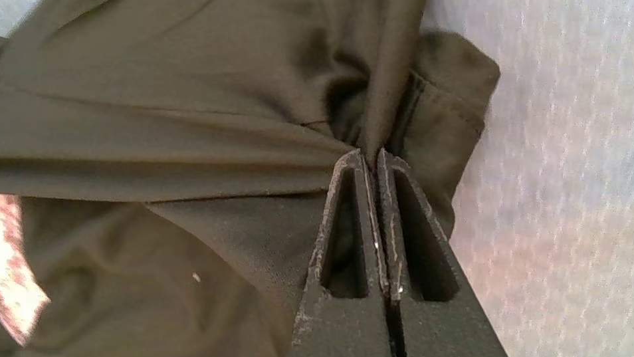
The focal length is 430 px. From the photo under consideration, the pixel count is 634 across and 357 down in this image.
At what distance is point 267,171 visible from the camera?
0.161m

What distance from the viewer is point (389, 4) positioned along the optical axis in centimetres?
13.6

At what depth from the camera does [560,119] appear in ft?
0.486

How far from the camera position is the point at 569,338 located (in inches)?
5.90

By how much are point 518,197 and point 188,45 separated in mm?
137

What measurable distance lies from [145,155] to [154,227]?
34mm

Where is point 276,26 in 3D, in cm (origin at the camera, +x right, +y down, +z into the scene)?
(-1.5, -5.5, 15.4)

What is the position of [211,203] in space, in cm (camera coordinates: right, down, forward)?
(-4.1, 0.9, 16.6)

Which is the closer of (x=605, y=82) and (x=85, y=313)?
(x=605, y=82)

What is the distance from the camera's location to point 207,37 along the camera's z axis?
0.537 feet

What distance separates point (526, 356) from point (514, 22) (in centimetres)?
12.3

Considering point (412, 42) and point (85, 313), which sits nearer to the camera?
point (412, 42)

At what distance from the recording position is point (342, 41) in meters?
0.150

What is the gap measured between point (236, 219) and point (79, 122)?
0.260ft

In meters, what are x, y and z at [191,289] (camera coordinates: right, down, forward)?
(-0.050, 0.044, 0.176)

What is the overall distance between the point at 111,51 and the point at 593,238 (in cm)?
19.7

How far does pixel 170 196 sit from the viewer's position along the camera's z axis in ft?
0.550

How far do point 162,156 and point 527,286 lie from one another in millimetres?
144

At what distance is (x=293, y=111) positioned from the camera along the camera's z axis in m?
0.154

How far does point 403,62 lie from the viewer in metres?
0.133
